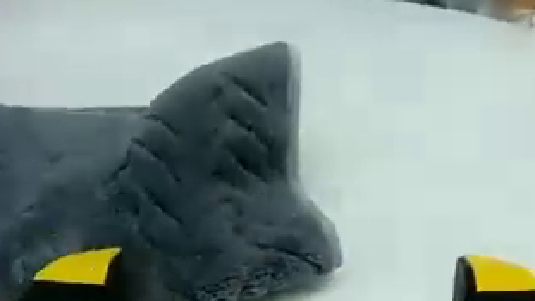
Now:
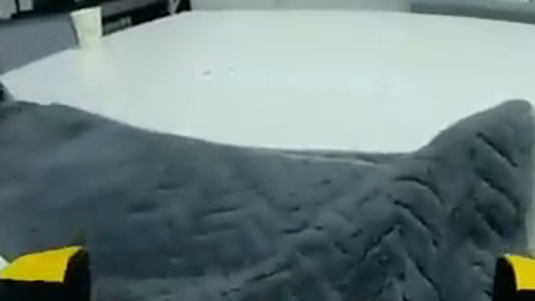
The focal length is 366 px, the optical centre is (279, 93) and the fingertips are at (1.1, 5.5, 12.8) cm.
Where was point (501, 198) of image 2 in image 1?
[249, 135]
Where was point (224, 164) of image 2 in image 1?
[12, 124]
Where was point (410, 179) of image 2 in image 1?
[148, 117]
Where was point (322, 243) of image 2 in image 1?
[65, 181]
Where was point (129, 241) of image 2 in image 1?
out of view
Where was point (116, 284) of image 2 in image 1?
out of view
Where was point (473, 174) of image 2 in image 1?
[218, 112]
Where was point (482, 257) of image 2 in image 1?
[236, 195]
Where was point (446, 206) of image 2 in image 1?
[185, 142]
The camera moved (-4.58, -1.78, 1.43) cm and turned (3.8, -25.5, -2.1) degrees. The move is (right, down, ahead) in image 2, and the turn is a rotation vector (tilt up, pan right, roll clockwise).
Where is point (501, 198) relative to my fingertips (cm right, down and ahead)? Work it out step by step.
In image 1: (249, 135)
Lens distortion: too large to triangulate
Depth by eye ≈ 14.7 cm
Right of the camera ≈ 10.6 cm
Down from the camera ≈ 5.1 cm
From the fingertips = (right, down, depth) - fingertips = (10.6, 5.1, 14.7) - (1.1, 5.5, 12.8) = (9.5, -0.4, 1.9) cm
Between the fingers? no
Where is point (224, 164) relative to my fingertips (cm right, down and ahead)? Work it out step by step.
In image 1: (12, 124)
Lens distortion: large, but it mostly cancels out here
Corrected for the turn = (12, 124) rotated by (-3.8, 25.5, 2.1) degrees = (208, 136)
Shift in y = 136 - 164 = -28 px
Pixels from centre = 136 - 93 = 43 px
Depth = (focal length * move down - pixels from centre * move ahead) / shift = (366 * (-1.78) - 43 * 1.43) / (-28) = (-651.48 - 61.49) / (-28) = -712.97 / (-28) = 25.5 cm
Right of the camera = (x - centre x) * depth / focal length = (224 - 279) * 25.5 / 366 = -3.8 cm
Down from the camera = (y - centre y) * depth / focal length = (164 - 93) * 25.5 / 366 = 4.9 cm
From the fingertips = (right, down, depth) - fingertips = (-3.8, 4.9, 25.5) - (1.1, 5.5, 12.8) = (-4.9, -0.6, 12.7) cm
Between the fingers? no
